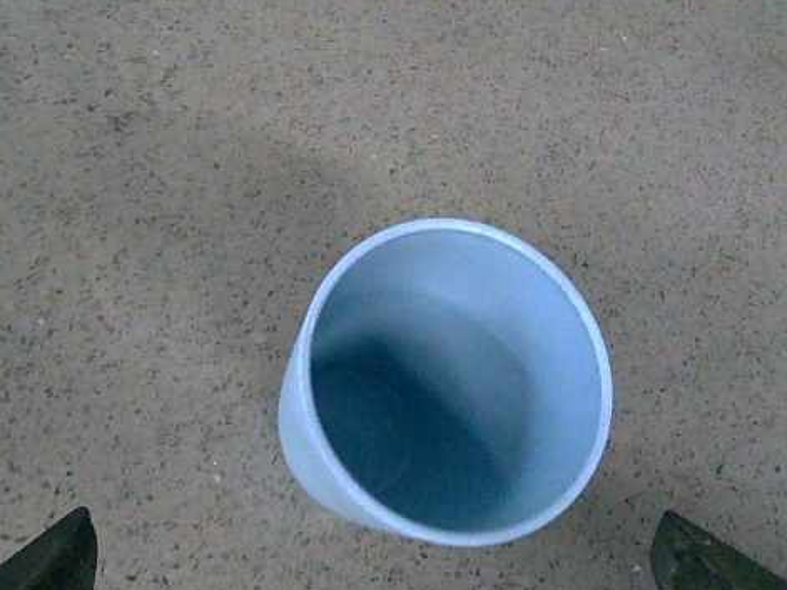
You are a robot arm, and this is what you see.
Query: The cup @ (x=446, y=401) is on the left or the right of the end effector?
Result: right
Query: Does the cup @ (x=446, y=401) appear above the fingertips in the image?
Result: yes
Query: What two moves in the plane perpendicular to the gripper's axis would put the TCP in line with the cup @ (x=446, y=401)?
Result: right: 0.039 m, then down: 0.048 m
